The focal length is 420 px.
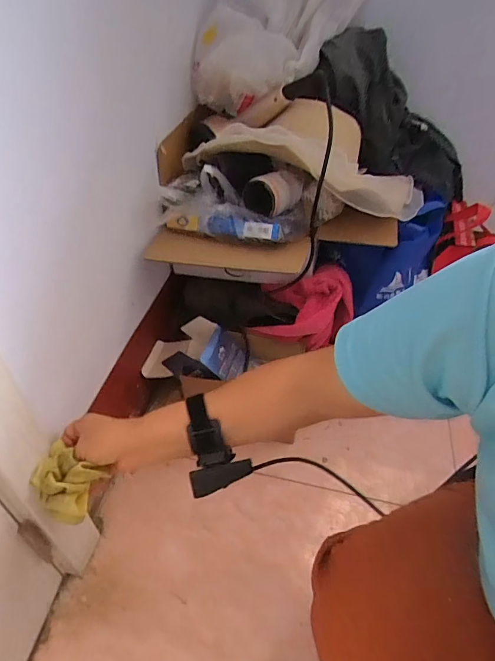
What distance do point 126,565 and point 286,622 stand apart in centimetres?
25.3

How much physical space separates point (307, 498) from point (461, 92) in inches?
30.73

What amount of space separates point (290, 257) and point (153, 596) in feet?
1.782

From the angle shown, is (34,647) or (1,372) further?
(34,647)

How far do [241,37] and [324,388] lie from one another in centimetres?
55.9

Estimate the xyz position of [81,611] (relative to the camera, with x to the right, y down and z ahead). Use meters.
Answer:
(-0.241, 0.405, 0.611)

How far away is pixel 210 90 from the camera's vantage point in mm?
728

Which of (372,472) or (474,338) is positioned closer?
(474,338)

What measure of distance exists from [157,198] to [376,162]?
0.423m

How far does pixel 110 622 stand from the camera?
1.980ft

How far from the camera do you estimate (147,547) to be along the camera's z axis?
66.9cm

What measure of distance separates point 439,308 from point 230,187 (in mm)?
474

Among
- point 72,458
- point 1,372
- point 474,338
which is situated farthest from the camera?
point 72,458

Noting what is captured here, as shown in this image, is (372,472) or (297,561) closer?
(297,561)

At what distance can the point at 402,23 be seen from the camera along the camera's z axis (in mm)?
689

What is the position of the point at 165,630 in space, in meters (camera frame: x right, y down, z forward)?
(-0.117, 0.425, 0.601)

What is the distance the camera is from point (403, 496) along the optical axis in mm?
740

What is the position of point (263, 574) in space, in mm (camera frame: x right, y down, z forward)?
(24, 371, 644)

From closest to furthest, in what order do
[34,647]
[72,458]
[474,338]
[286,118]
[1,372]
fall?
[474,338], [1,372], [72,458], [34,647], [286,118]

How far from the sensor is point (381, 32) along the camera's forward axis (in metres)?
0.689

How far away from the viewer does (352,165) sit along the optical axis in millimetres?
729

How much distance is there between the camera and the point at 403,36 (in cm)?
69.8

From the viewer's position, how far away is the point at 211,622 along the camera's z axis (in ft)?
1.991
